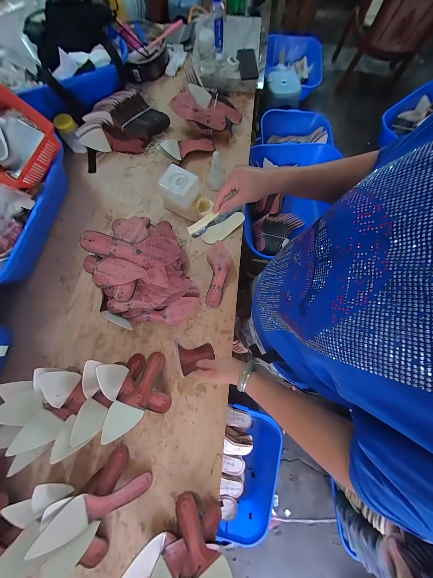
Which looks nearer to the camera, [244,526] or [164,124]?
[164,124]

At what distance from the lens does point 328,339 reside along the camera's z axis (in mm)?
199

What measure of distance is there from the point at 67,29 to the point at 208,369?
3.906 ft

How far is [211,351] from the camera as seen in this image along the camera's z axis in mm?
537

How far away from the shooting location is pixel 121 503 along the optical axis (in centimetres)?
53.2

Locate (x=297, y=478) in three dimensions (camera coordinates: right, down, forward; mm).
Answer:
(513, 1203, 1231)

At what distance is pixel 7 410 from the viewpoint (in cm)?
50.1

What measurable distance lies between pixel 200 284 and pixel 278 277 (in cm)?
40.8

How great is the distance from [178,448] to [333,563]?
1.424m

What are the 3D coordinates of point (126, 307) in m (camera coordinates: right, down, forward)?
(-0.292, 0.060, 0.630)

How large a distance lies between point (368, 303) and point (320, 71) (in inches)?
98.90

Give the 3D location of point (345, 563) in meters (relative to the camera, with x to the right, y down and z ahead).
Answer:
(0.729, 1.553, 1.094)

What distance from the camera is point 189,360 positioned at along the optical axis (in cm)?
46.2

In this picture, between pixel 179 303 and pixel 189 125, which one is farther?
pixel 189 125

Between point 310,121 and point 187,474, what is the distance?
2105mm

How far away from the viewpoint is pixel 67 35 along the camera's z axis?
2.167 feet

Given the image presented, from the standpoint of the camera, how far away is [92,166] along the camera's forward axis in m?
0.808

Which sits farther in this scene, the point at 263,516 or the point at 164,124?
the point at 263,516

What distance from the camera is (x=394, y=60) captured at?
157.6cm

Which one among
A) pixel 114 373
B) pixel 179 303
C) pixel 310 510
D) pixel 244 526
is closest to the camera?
pixel 114 373

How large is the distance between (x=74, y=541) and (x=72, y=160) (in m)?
1.223

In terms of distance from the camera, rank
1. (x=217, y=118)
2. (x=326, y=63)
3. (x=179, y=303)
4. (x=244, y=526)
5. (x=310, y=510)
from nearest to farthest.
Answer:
(x=179, y=303) → (x=217, y=118) → (x=244, y=526) → (x=310, y=510) → (x=326, y=63)

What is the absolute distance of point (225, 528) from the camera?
40.13 inches
